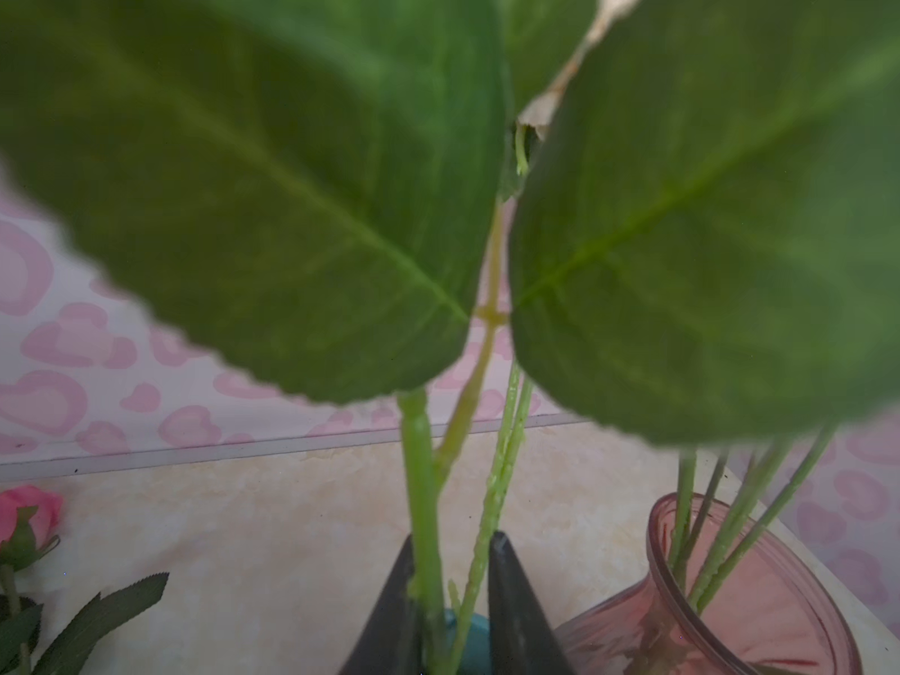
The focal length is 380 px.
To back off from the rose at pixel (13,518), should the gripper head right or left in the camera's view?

right

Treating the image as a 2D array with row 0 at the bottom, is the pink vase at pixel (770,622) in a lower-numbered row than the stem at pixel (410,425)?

yes

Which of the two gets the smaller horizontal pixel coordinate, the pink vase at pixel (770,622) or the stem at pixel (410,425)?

the stem

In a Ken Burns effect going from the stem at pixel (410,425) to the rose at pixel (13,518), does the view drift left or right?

left

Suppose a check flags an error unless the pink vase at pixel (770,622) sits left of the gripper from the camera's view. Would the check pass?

no

